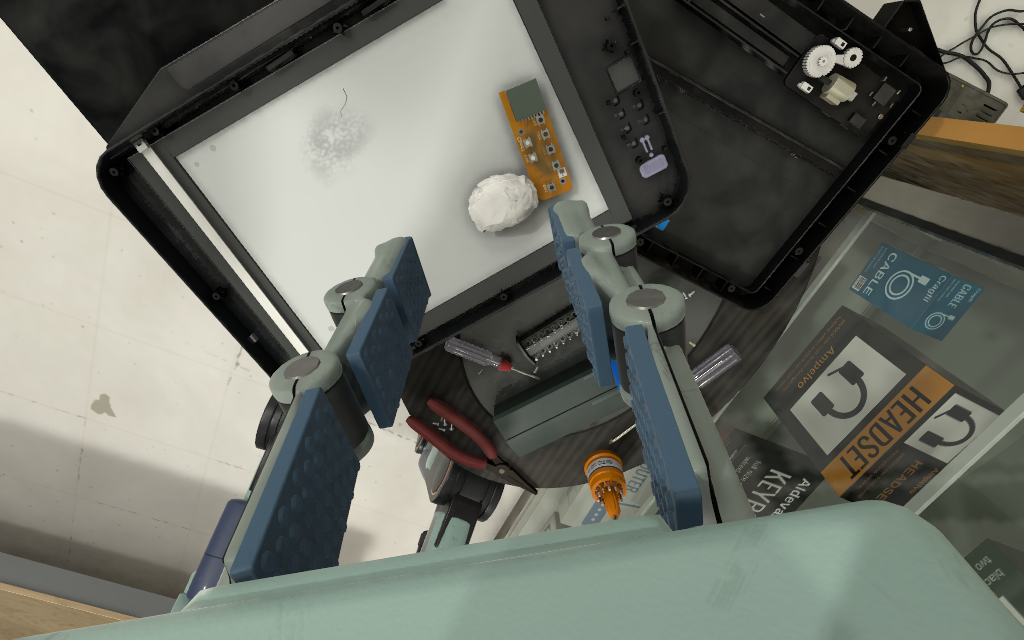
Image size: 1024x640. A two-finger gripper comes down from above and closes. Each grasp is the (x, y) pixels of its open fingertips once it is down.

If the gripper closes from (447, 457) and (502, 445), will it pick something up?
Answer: Yes

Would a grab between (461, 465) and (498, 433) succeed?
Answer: Yes

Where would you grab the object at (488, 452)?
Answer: [[458, 466], [505, 439]]

